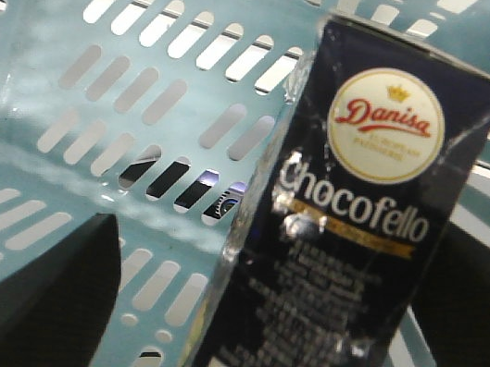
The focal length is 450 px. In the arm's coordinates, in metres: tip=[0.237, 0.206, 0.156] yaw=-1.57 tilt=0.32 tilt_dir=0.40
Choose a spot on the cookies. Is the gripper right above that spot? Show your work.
Cookies: pixel (362, 200)
Going straight down, the gripper lands at: (262, 245)
Error right in the picture ≈ 0.023 m
Error up in the picture ≈ 0.018 m
Picture right, in the arm's axes = (cos(yaw), sin(yaw)) = (cos(-1.57), sin(-1.57)) = (0.001, -1.000)
Picture up, in the arm's axes = (-sin(yaw), cos(yaw)) = (1.000, 0.001)
Move = error right * picture right + error up * picture up = 0.023 * (0.001, -1.000) + 0.018 * (1.000, 0.001) = (0.018, -0.023) m
Target = tip + move = (0.237, 0.206) + (0.018, -0.023) = (0.255, 0.183) m
Distance to move = sqrt(0.018^2 + (-0.023)^2) = 0.029 m
Lined up (within 0.02 m)? 0.029 >= 0.02, so no
